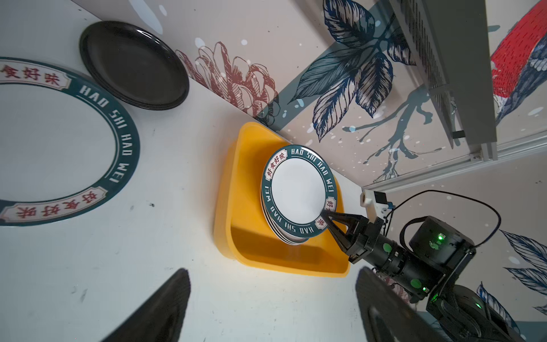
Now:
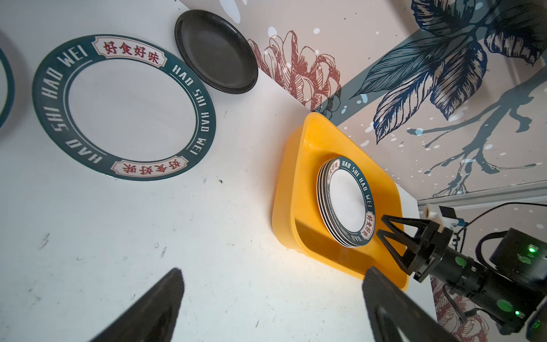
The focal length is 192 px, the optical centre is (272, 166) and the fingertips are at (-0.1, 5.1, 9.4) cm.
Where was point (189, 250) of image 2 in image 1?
[117, 285]
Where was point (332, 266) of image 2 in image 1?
[276, 269]
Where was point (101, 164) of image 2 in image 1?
out of view
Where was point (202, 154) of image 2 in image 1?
[125, 180]
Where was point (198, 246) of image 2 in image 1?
[128, 279]
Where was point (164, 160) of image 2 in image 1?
[75, 194]
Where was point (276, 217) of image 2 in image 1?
[216, 232]
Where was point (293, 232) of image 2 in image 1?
[228, 246]
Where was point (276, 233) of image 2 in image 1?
[219, 247]
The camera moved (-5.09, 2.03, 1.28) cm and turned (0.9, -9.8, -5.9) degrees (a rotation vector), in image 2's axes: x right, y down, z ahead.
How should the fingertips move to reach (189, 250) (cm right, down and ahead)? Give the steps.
Match in image 1: (117, 285)
Lens distortion: small
With the camera's turn undone = (117, 285) rotated by (-0.9, 9.8, 5.9) degrees = (154, 262)
Parallax in x = 154 - 189 = -35 px
Pixels from centre = 154 - 272 = -118 px
Depth = (focal length × move right - pixels from centre × move ahead) / parallax = (192 × (-5.09) - (-118) × 1.28) / (-35) = (-977.28 - (-151.04)) / (-35) = -826.24 / (-35) = 23.6 cm
Right of the camera ≈ -10.2 cm
Down from the camera ≈ 9.6 cm
Offset = (right, down, depth) - fingertips = (-10.2, 9.6, 23.6) - (-0.1, 5.1, 9.4) = (-10.1, 4.5, 14.2) cm
Between the fingers? no
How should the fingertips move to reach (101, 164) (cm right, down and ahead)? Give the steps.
Match in image 1: out of view, so can't triangulate
Estimated depth ≈ 19.9 cm
Right of the camera = (x - centre x) × depth / focal length = (101 - 272) × 19.9 / 192 = -17.7 cm
Down from the camera = (y - centre y) × depth / focal length = (164 - 166) × 19.9 / 192 = -0.2 cm
Offset = (right, down, depth) - fingertips = (-17.7, -0.2, 19.9) - (-0.1, 5.1, 9.4) = (-17.6, -5.3, 10.5) cm
Between the fingers? no
